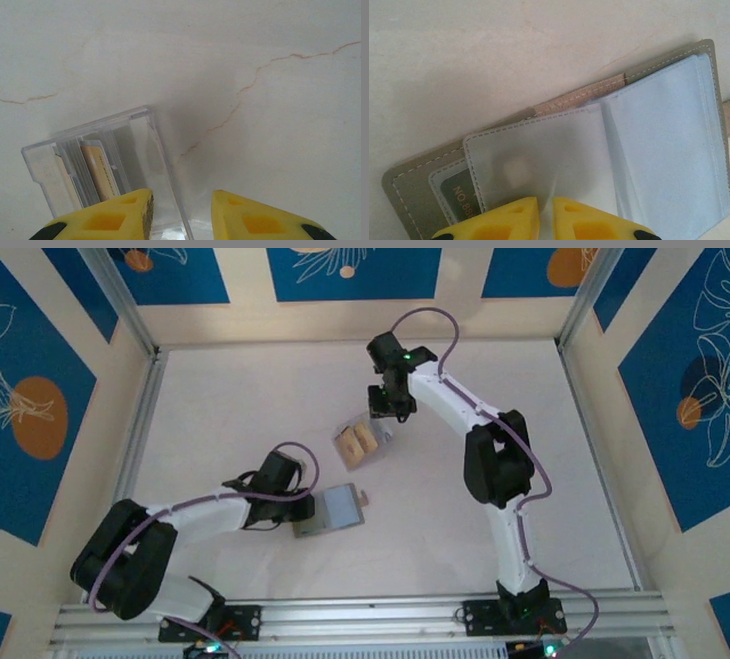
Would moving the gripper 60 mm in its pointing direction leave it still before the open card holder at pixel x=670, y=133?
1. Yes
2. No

2

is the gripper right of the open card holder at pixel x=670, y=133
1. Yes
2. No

2

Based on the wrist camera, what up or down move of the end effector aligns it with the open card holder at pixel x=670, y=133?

17 mm up.

